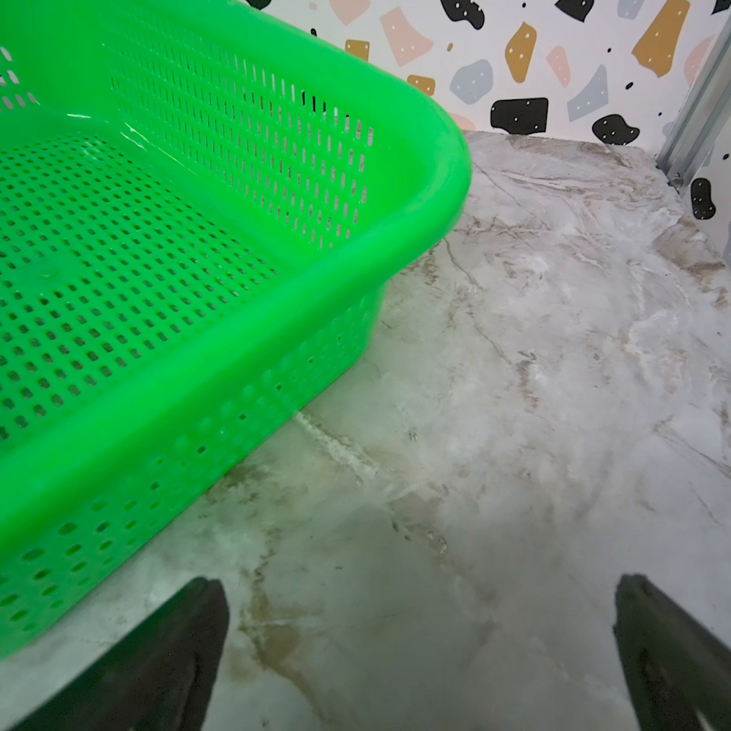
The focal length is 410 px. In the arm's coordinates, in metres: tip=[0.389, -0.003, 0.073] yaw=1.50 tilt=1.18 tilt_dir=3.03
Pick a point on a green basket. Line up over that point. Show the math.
Green basket: pixel (146, 191)
Spot straight below the gripper: (406, 645)
Offset right in the image ≈ -0.173 m
Offset up in the image ≈ 0.222 m
Image right, in the arm's axes = (cos(yaw), sin(yaw)) = (cos(1.50), sin(1.50)) = (0.071, 0.997)
Image up, in the arm's axes = (-sin(yaw), cos(yaw)) = (-0.997, 0.071)
Move = offset right × image right + offset up × image up = -0.173 × (0.071, 0.997) + 0.222 × (-0.997, 0.071) = (-0.234, -0.157) m
Goal = tip + move = (0.389, -0.003) + (-0.234, -0.157) = (0.155, -0.160) m
Length of the move = √((-0.234)² + (-0.157)²) = 0.282 m
Lined up before moving (within 0.02 m)? 0.282 ≥ 0.02, so no
